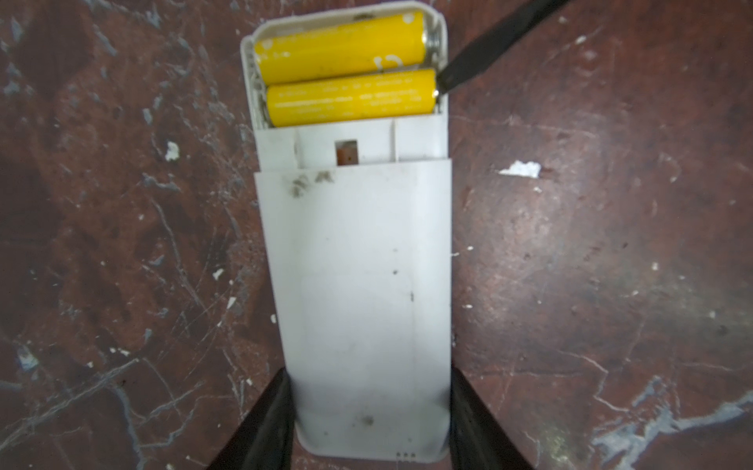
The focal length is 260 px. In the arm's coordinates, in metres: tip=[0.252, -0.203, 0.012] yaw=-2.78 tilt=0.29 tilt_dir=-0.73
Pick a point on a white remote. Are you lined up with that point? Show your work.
White remote: pixel (354, 264)
Where the gripper would land: (373, 386)
Gap right in the image ~ -0.003 m
Gap up in the image ~ 0.047 m
Image right, in the arm's axes = (cos(yaw), sin(yaw)) = (cos(-2.78), sin(-2.78)) = (-0.935, -0.354)
Image up, in the arm's axes = (-sin(yaw), cos(yaw)) = (0.354, -0.935)
Move = gap right * image right + gap up * image up = -0.003 * (-0.935, -0.354) + 0.047 * (0.354, -0.935) = (0.019, -0.043) m
New position = tip + move = (0.252, -0.203) + (0.019, -0.043) = (0.271, -0.246) m
Distance to move = sqrt(0.019**2 + (-0.043)**2) = 0.047 m
Lined up (within 0.02 m)? 0.047 >= 0.02, so no
